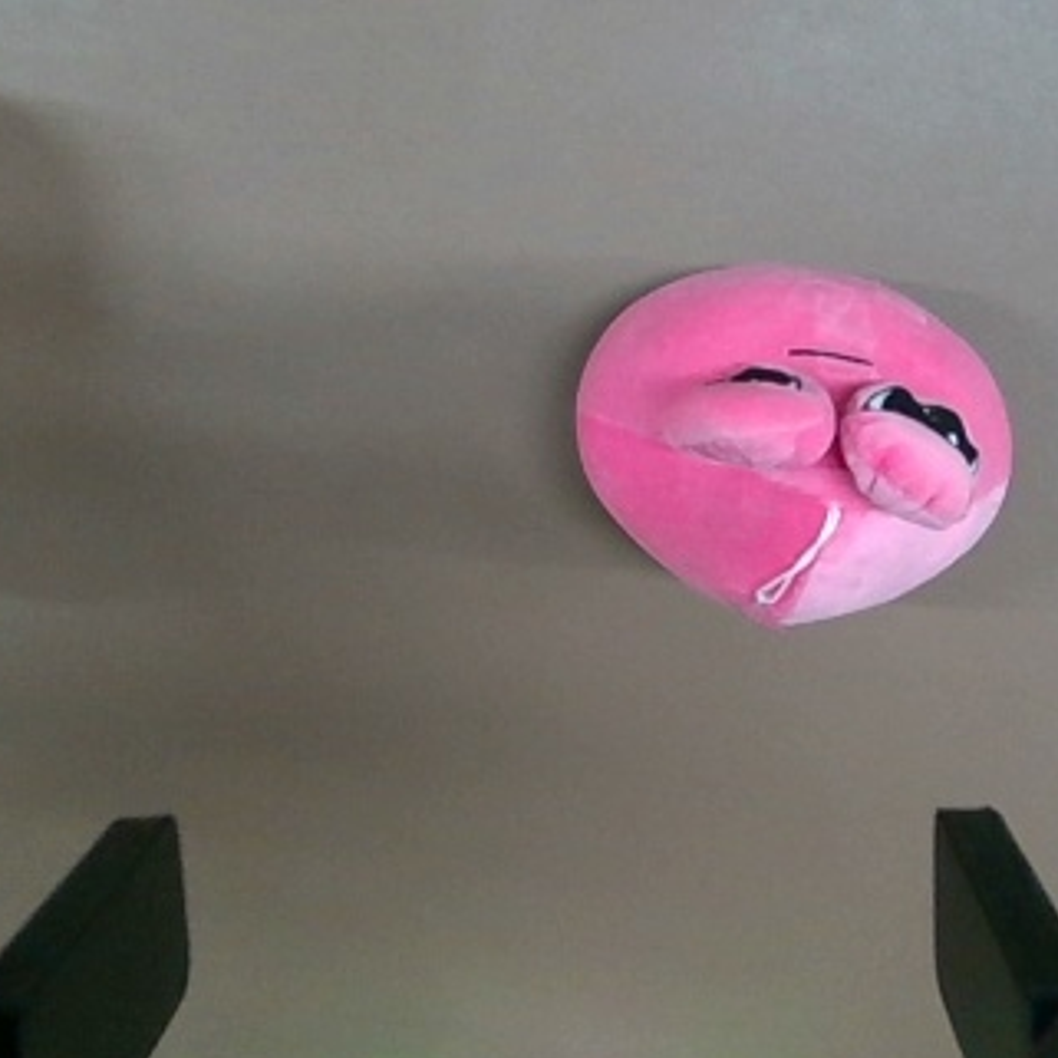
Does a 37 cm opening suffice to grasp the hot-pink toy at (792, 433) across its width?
Yes

